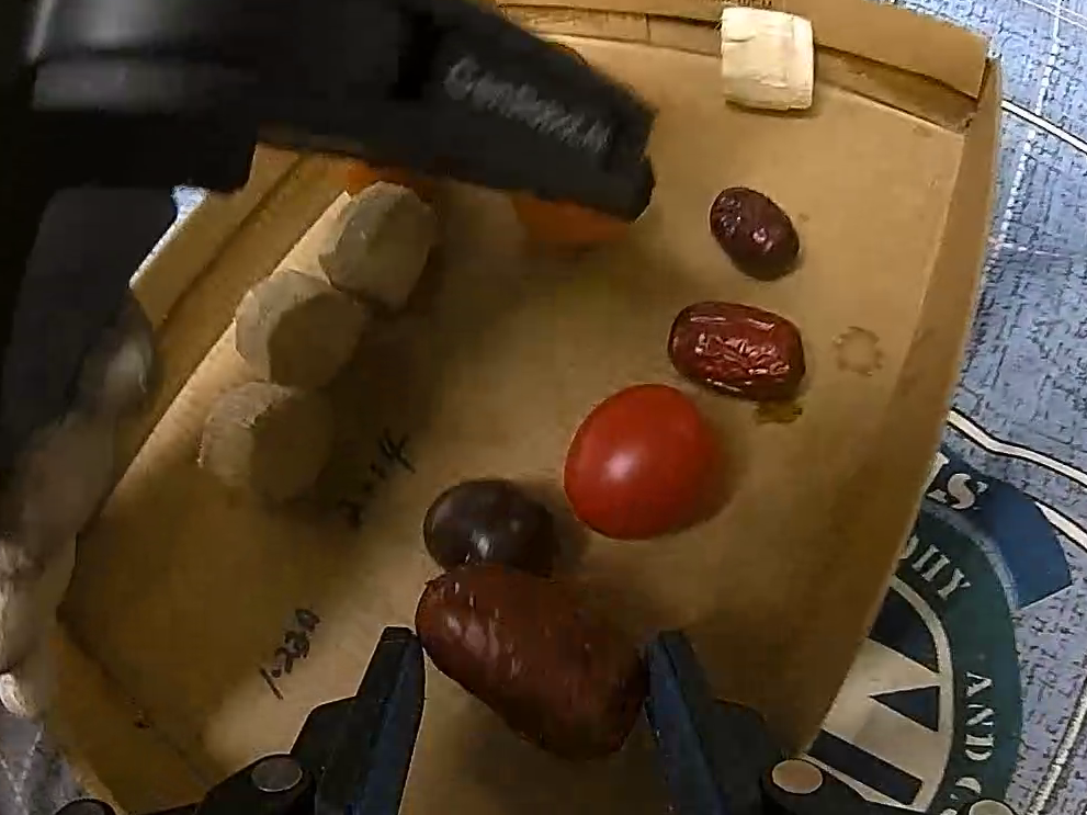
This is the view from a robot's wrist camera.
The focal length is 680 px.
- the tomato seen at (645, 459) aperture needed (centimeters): 3.2
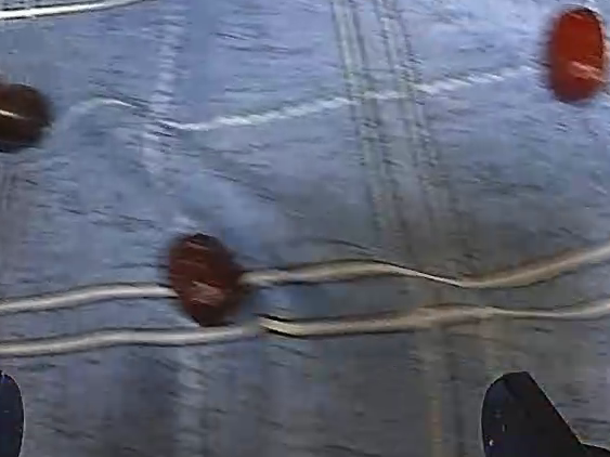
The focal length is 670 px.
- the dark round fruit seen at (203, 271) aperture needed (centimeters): 1.9
